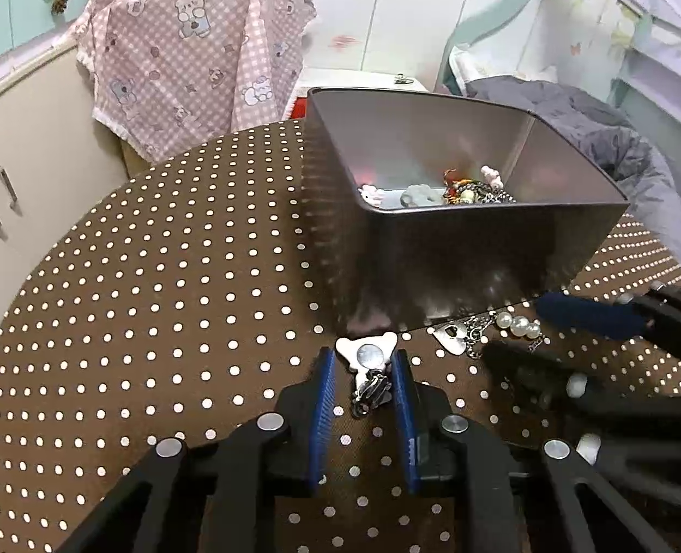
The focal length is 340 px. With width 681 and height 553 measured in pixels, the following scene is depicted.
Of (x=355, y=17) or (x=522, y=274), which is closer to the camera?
(x=522, y=274)

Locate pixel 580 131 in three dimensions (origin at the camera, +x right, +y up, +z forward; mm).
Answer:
(810, 501, 855)

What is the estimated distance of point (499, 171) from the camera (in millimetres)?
198

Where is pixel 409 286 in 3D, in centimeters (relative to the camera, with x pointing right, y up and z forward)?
(2.3, -0.3, 11.3)

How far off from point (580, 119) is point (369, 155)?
1.260 meters

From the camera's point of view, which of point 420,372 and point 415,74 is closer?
point 420,372

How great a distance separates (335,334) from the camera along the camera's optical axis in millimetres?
136

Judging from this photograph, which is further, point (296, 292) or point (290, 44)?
point (290, 44)

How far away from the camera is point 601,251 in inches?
7.63

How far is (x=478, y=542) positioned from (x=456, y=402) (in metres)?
0.084

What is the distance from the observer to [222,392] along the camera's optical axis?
0.115 metres

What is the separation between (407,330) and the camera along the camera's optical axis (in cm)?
13.9

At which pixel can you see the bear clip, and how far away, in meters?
(368, 358), 0.127 meters

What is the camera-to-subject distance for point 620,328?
0.366 feet

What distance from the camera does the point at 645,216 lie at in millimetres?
550

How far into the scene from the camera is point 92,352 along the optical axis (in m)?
0.114

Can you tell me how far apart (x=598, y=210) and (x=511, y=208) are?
54 mm

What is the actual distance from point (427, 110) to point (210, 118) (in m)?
0.776
